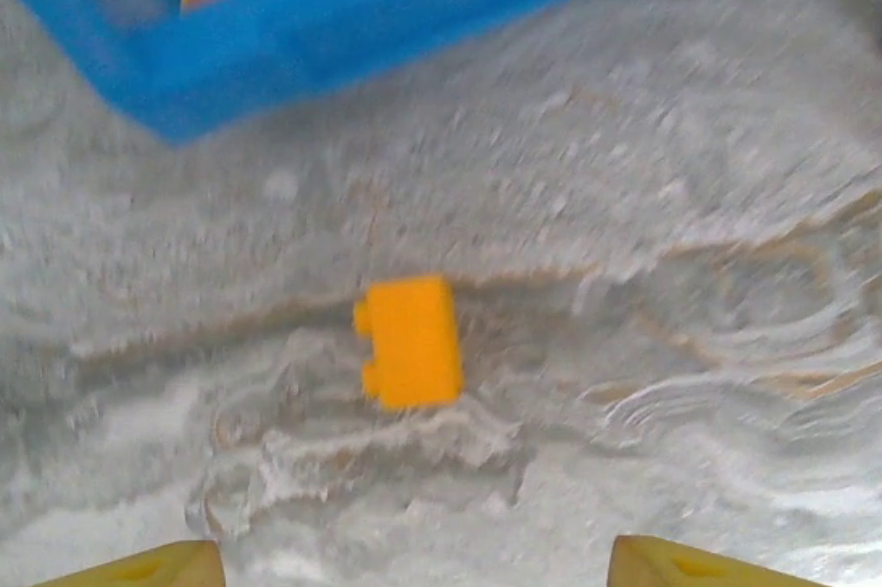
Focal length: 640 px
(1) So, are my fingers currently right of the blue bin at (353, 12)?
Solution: yes
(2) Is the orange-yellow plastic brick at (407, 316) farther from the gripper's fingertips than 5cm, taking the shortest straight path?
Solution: yes
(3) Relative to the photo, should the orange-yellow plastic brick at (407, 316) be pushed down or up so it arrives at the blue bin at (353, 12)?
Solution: up
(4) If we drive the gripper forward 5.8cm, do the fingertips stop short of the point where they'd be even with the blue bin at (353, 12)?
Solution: yes
